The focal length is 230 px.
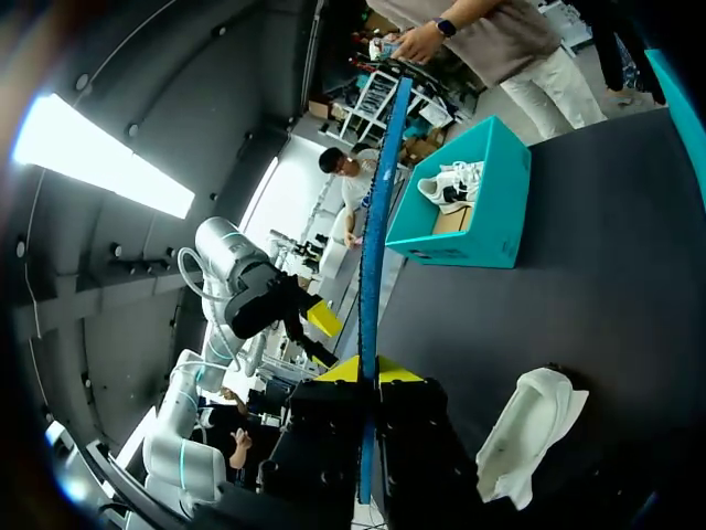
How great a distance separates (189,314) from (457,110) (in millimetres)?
6194

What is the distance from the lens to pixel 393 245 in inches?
24.89

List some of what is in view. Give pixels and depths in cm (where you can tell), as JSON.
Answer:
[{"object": "shoe", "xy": [530, 435], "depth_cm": 16.7}, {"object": "insole", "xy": [374, 254]}]

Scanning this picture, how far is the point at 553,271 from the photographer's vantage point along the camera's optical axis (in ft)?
0.967

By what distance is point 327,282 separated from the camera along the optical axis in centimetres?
228.9

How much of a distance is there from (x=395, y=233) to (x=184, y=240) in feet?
14.563

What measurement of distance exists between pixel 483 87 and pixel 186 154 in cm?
451.2

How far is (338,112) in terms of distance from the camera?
378.8 cm

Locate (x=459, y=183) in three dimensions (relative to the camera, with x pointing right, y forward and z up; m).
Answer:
(0.222, 0.521, 0.220)

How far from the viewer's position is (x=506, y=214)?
367 millimetres

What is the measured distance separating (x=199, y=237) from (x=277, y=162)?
4725mm

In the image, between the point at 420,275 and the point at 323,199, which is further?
the point at 323,199

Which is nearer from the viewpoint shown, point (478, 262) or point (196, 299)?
point (478, 262)

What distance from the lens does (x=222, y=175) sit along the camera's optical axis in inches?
145.50

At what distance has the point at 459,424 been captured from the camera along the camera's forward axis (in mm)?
338

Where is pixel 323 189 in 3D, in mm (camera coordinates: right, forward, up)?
(-840, 3925, 1478)

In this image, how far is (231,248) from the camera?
34.2cm

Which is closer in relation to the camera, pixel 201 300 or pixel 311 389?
pixel 311 389
